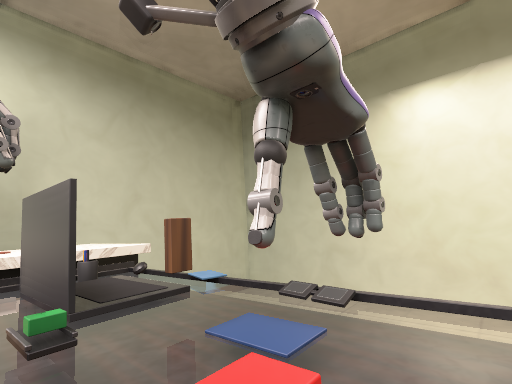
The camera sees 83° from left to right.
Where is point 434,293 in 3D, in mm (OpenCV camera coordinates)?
(1936, 1101, 3129)

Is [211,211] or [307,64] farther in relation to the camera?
[211,211]

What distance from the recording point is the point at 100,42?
3.37 meters

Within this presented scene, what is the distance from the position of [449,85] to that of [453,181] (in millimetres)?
1046

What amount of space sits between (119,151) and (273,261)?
8.907 ft

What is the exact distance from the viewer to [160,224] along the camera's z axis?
3.72 meters

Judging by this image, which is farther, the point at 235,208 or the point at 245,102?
the point at 245,102

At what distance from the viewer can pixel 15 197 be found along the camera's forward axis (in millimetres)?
2642

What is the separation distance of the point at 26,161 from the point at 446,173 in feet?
13.93

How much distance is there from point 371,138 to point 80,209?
11.394 ft

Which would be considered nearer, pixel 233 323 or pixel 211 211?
pixel 233 323

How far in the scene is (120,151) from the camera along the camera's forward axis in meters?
3.43

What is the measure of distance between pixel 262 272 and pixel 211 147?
2170 mm

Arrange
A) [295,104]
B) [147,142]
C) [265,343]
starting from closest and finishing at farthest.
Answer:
1. [295,104]
2. [265,343]
3. [147,142]

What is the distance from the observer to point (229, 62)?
3.94m

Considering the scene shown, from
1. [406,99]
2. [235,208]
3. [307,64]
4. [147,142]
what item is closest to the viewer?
[307,64]

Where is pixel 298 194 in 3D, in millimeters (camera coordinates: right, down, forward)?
(636, 37, 4314)

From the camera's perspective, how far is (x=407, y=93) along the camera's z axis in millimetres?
3401

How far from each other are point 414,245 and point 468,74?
190.6cm

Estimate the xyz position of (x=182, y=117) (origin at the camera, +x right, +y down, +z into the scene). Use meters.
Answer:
(-1.066, -1.081, 4.184)

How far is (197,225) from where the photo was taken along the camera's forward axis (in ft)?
13.65

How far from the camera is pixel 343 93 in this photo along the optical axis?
20.0 cm

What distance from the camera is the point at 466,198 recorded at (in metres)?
2.98
